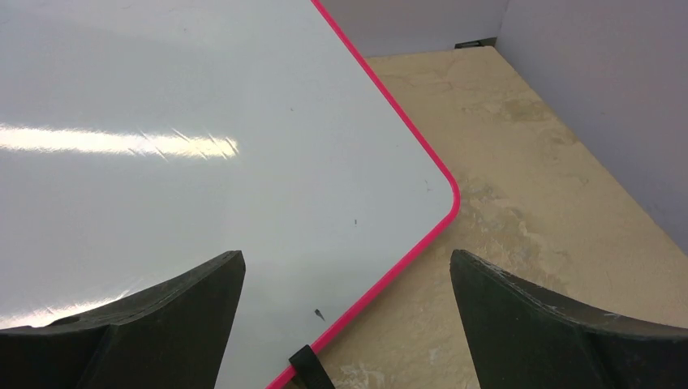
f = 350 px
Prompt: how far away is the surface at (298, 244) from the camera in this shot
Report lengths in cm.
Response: 21.5

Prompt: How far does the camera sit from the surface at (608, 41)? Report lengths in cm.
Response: 33.6

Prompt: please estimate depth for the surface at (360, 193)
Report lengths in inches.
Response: 9.4

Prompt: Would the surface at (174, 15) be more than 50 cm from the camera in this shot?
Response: No.

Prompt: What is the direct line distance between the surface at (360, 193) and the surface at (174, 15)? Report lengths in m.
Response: 0.166

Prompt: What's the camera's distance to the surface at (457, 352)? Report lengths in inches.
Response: 8.9

